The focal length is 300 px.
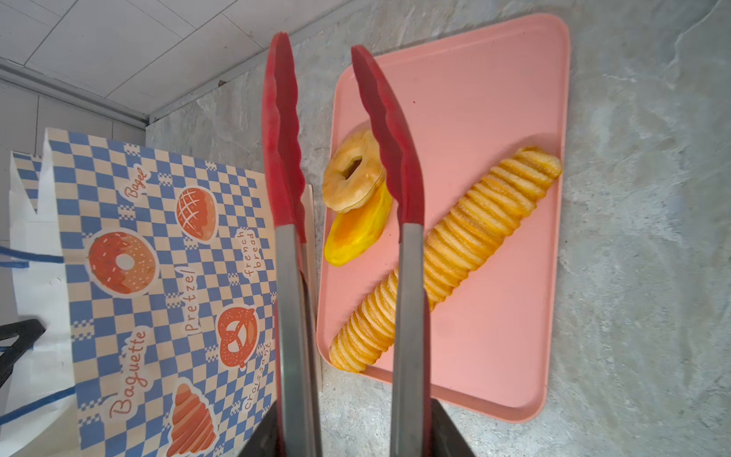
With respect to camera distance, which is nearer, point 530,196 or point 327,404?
point 530,196

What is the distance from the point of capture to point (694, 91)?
26.4 centimetres

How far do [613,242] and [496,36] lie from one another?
8.98 inches

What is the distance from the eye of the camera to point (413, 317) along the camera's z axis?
83mm

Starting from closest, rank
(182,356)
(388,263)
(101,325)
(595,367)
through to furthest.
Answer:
1. (101,325)
2. (182,356)
3. (595,367)
4. (388,263)

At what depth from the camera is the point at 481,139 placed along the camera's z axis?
33.6 cm

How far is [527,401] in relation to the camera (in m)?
0.297

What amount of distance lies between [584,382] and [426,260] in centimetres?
17.6

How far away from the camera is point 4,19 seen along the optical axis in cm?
44.1

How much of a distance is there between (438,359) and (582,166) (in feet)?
0.770

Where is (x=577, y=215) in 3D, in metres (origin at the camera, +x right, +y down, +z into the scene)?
(0.201, -0.010, 0.294)

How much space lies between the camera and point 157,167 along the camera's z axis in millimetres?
271

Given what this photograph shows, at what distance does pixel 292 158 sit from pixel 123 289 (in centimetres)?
19.6

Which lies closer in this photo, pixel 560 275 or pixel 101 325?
pixel 101 325

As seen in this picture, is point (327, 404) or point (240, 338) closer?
point (240, 338)

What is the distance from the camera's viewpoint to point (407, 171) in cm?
10.3

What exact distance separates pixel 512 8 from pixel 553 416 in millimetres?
391

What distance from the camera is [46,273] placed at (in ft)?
0.940

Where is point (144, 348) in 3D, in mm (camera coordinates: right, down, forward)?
(-160, 81, 210)

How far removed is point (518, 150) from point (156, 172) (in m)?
0.343

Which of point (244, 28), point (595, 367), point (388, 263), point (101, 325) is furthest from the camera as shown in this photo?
point (244, 28)

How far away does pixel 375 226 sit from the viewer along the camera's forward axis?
34.8 cm

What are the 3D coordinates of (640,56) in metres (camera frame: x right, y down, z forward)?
(0.244, -0.142, 0.282)
